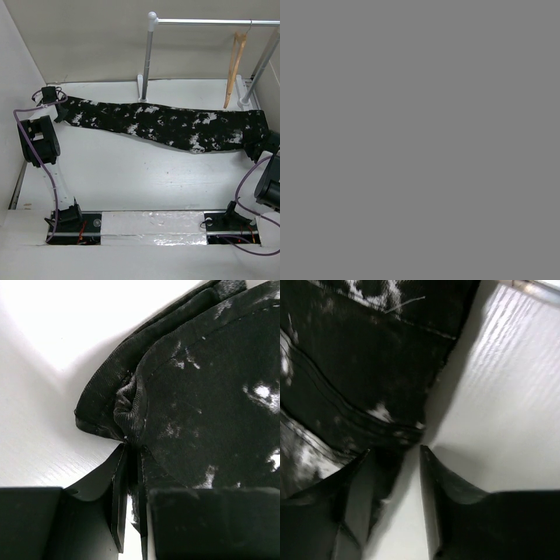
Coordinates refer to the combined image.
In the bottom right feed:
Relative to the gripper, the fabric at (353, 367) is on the left.
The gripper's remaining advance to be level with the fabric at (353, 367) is 1.9 cm.
